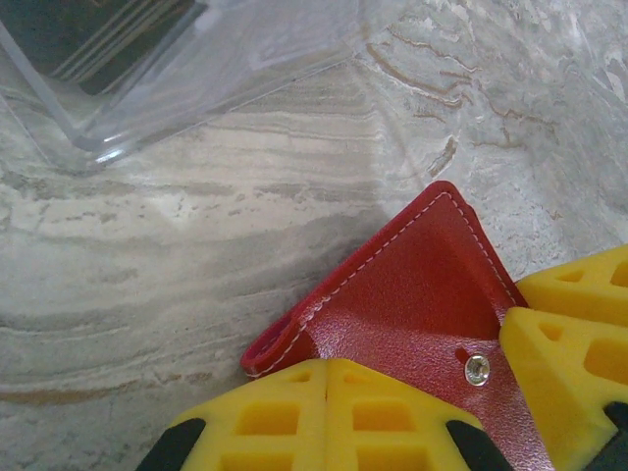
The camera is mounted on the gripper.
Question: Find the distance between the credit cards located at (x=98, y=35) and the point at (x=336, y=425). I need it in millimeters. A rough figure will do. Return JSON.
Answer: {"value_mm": 74}

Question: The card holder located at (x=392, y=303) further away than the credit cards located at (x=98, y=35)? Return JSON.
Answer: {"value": true}

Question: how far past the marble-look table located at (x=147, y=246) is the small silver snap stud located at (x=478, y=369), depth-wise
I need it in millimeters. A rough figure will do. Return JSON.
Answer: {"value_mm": 28}

